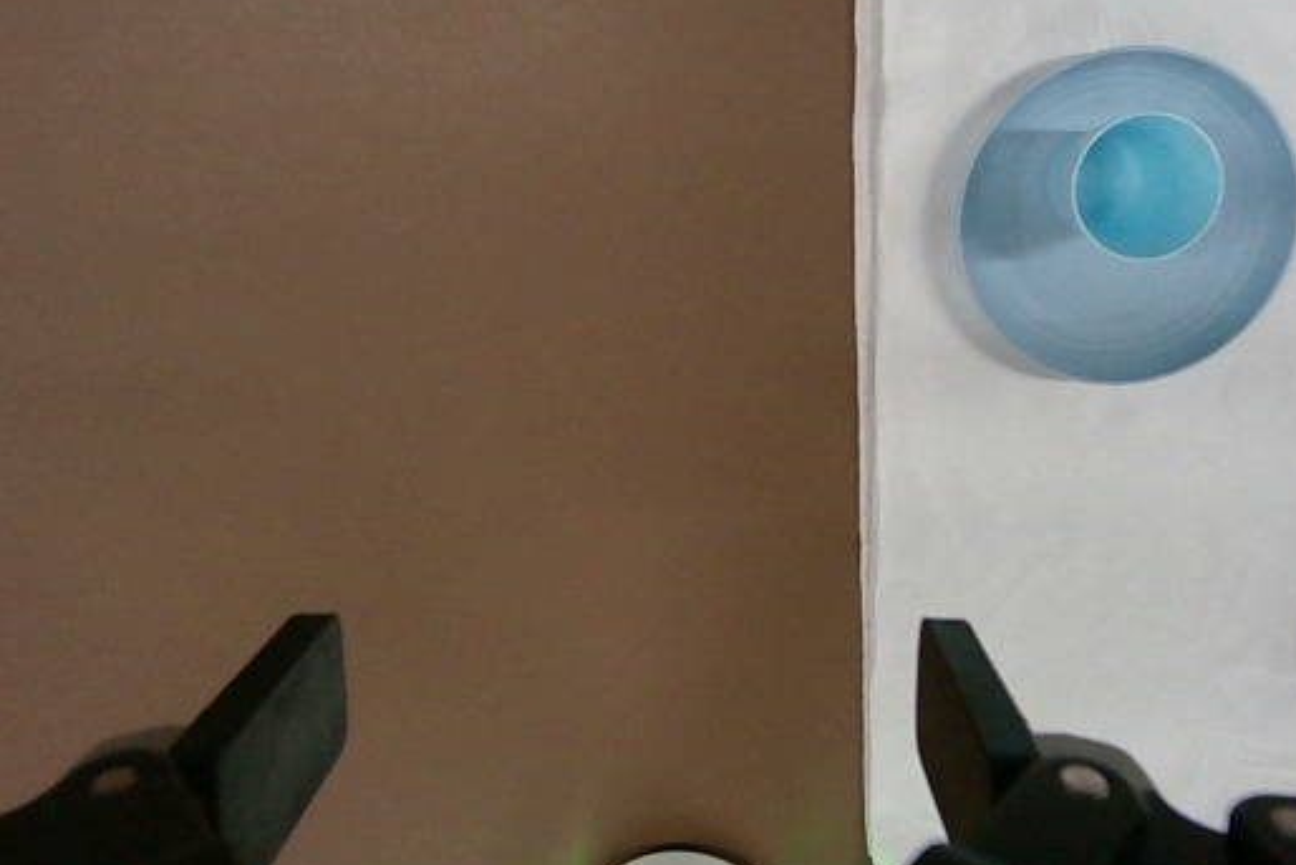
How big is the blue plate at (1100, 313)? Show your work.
True size ≈ 20.2 cm
Edge pixels: (1018, 348), (1241, 80)
Apparent size = sqrt((1241 - 1018)^2 + (348 - 80)^2) = 349 px
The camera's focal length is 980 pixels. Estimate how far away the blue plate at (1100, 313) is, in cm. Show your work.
Depth = focal length * true size / apparent size = 980 * 20.2 / 349 = 56.7 cm
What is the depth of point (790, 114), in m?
0.588
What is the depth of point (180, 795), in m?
0.107
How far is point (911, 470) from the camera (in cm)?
62.9
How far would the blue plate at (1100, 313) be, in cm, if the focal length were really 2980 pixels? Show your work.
Depth = focal length * true size / apparent size = 2980 * 20.2 / 349 = 172.5 cm
